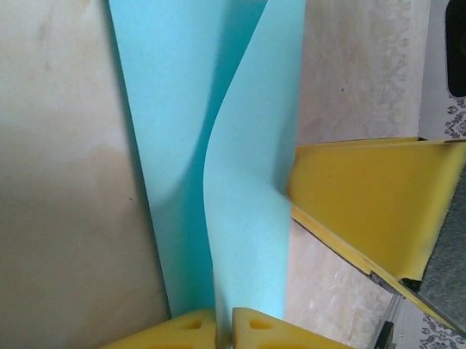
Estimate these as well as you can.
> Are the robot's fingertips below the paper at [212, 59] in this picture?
yes
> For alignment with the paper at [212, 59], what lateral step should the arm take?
left by 0.4 centimeters
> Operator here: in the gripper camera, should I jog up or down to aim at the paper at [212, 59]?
up
